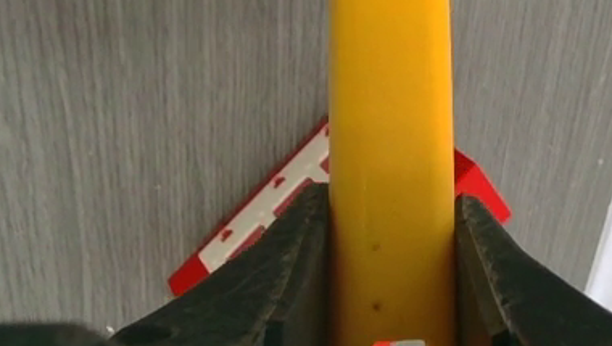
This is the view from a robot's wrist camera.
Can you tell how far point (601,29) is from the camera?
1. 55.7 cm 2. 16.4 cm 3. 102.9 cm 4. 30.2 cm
4
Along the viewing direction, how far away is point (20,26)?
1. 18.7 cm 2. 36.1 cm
1
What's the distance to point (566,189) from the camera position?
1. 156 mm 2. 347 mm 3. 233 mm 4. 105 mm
2
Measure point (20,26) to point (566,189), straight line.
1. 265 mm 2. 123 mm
1
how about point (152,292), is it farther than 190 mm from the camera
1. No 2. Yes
2
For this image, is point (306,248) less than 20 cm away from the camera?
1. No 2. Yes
2
